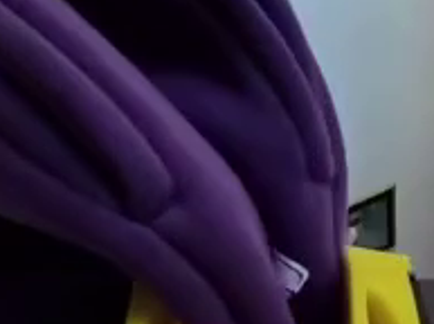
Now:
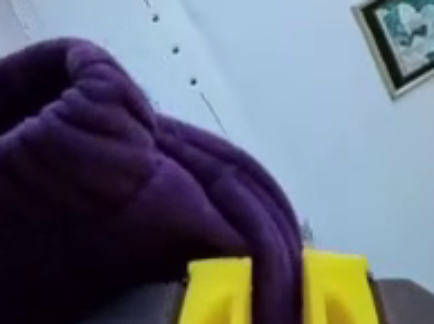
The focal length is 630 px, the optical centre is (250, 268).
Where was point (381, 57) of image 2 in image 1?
out of view
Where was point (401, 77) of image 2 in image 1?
out of view
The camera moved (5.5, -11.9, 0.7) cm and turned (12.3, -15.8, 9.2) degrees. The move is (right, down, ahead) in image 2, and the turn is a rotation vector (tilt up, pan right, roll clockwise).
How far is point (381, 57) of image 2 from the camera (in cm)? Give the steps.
In image 1: out of view, so can't triangulate
Estimated depth ≈ 234.3 cm
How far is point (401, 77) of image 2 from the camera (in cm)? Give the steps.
In image 1: out of view, so can't triangulate
Estimated depth ≈ 240.1 cm
